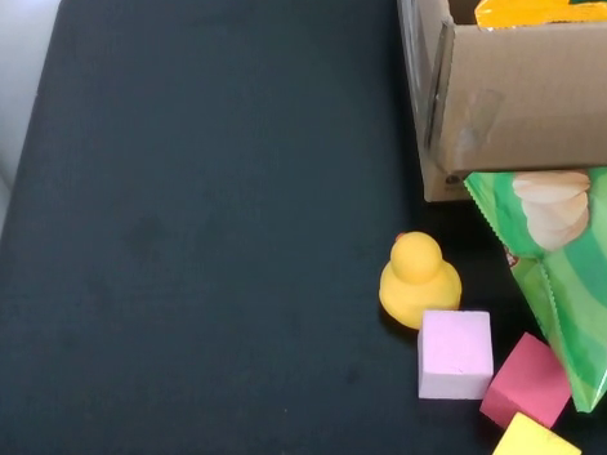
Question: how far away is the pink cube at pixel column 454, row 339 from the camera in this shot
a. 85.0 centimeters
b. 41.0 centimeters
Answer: b. 41.0 centimeters

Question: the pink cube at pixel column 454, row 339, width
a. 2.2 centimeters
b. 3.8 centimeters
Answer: b. 3.8 centimeters

